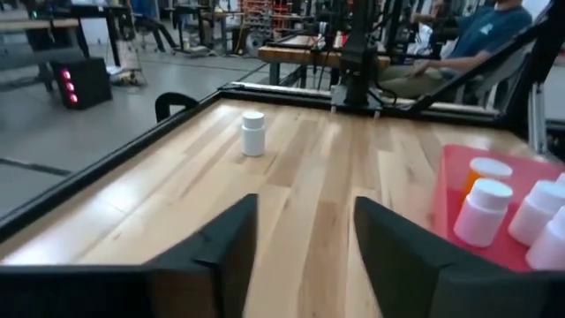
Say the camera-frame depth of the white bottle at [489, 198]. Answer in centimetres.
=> Around 30.0 cm.
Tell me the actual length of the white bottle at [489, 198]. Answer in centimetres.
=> around 7.8 cm
